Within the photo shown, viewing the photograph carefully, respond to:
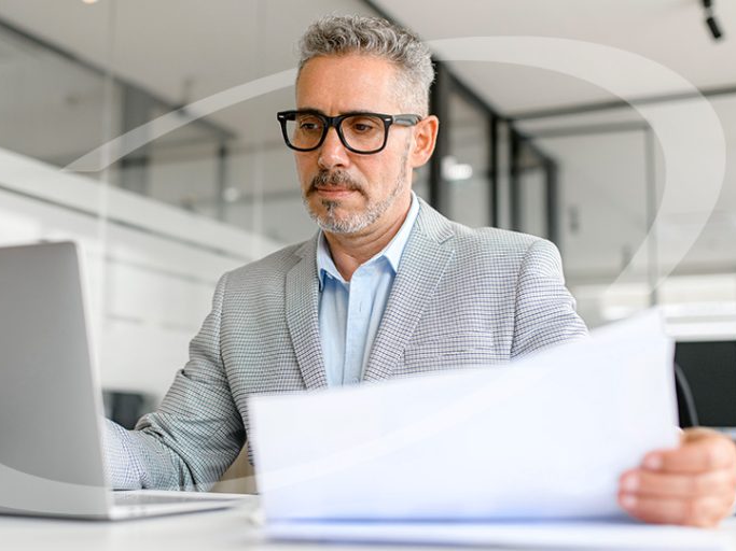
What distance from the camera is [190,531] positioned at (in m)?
0.83

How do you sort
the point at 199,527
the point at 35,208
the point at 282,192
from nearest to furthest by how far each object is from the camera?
the point at 199,527, the point at 35,208, the point at 282,192

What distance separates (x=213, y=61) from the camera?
4263 mm

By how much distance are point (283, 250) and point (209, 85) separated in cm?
255

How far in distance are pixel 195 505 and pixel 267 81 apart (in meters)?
3.78

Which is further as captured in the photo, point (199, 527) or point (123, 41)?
point (123, 41)

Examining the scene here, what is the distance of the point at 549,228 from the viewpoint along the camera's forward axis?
713 centimetres

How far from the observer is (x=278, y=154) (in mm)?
4733

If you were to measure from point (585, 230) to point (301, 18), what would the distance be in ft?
9.49

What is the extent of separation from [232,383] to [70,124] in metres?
2.01

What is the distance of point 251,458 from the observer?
5.59 ft

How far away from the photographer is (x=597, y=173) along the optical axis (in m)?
7.01

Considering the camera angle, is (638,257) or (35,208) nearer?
(35,208)

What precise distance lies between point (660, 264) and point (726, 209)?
528 mm

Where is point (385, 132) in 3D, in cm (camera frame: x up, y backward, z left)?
(23, -168, -3)

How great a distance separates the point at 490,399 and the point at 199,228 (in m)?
3.47

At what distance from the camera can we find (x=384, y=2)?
5537 millimetres

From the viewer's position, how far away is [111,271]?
3.52 metres

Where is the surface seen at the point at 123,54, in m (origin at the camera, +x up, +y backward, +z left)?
(0.82, -3.70, 0.90)

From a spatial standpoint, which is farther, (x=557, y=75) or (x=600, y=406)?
(x=557, y=75)

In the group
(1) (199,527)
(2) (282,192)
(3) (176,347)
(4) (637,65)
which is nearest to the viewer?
(1) (199,527)

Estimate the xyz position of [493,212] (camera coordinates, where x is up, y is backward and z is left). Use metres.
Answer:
(0.44, -7.16, -0.87)

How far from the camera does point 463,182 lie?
6.78 m
